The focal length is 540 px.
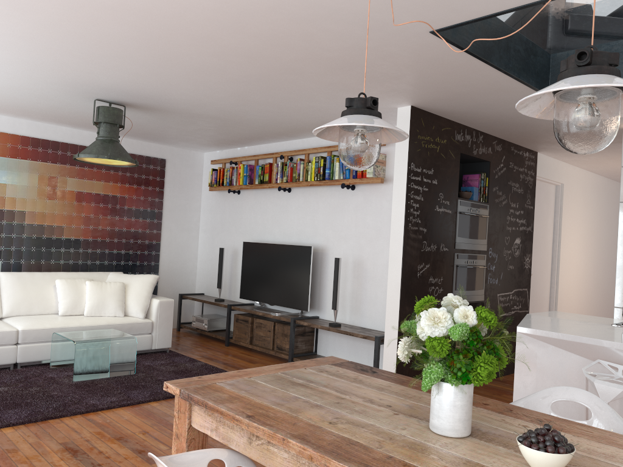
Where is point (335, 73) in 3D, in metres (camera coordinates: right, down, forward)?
(0.17, -1.12, 3.79)

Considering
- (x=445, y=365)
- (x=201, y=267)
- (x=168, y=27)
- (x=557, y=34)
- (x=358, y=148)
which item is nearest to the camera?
(x=445, y=365)

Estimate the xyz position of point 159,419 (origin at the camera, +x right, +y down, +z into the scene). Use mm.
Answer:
(-1074, 1314, 3802)

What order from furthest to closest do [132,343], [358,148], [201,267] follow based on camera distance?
[201,267] → [132,343] → [358,148]

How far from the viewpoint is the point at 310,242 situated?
6077 mm

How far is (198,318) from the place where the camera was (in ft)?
22.8

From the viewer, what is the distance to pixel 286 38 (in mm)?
3172

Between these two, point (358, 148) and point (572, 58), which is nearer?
point (572, 58)

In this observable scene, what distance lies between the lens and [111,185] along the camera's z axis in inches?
268

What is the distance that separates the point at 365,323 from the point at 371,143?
364cm

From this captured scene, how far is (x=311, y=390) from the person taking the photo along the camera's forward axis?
213 cm

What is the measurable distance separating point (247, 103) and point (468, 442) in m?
3.73

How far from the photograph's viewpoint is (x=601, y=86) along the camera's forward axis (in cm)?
133

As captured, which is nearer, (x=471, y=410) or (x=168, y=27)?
(x=471, y=410)

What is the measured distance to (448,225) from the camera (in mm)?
4955

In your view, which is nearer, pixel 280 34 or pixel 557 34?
pixel 280 34

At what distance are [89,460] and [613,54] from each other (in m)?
3.18

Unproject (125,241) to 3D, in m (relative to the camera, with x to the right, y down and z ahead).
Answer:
(-2.40, 0.10, 6.98)

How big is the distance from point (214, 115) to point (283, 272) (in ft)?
6.22

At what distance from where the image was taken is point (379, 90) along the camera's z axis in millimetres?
4122

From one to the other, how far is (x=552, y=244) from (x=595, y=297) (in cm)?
153

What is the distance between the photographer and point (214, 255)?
7436 mm

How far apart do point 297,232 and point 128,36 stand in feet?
10.9
